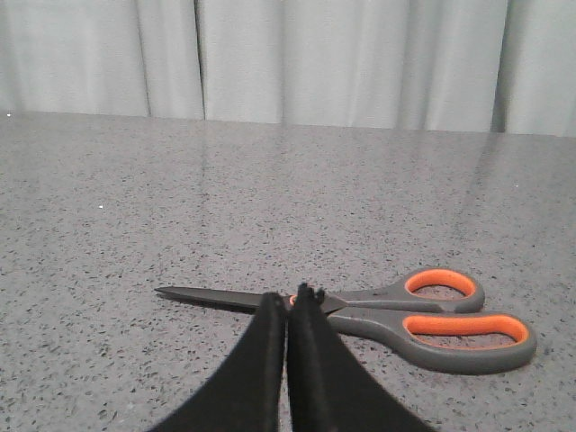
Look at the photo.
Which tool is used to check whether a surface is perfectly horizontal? A spirit level
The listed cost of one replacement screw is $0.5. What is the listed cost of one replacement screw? $0.5
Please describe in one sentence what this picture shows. A pair of grey scissors with orange-lined handles lies on a speckled grey surface, with a white, vertically ridged backdrop behind it and a dark, blurred shape at the bottom centre.
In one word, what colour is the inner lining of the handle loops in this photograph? Orange
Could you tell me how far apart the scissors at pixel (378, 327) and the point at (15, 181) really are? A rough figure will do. About 34 cm apart.
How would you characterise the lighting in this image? Even and diffuse
